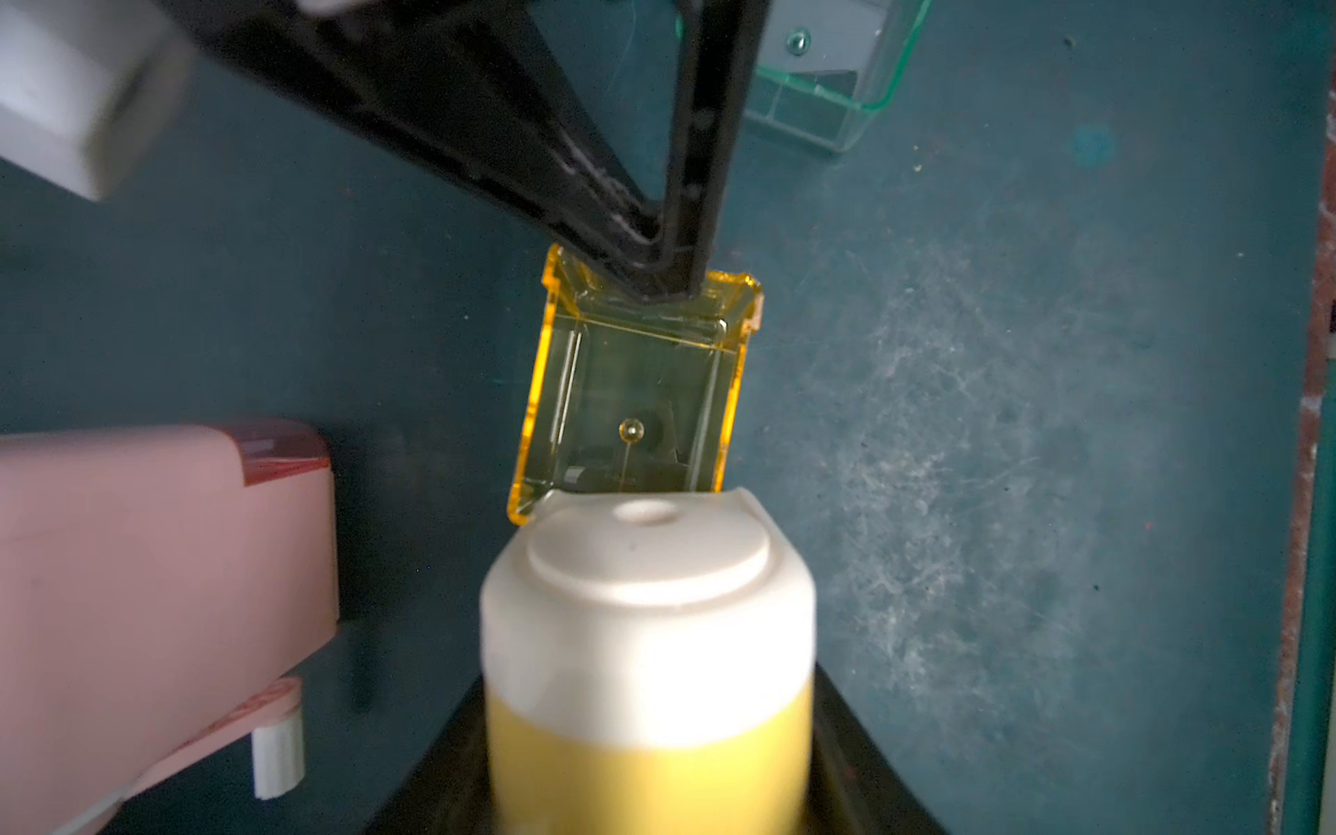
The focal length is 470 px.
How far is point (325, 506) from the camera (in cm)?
13.7
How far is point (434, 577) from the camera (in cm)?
14.2
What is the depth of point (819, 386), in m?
0.13
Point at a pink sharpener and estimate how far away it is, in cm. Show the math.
Pixel: (169, 586)
Opposite edges: (168, 426), (168, 776)
Size in pixels = 776 - 426 = 350 px
Physical size ≈ 7.6 cm
Distance = focal length × physical size / size in pixels = 470 × 7.6 / 350 = 10.2 cm
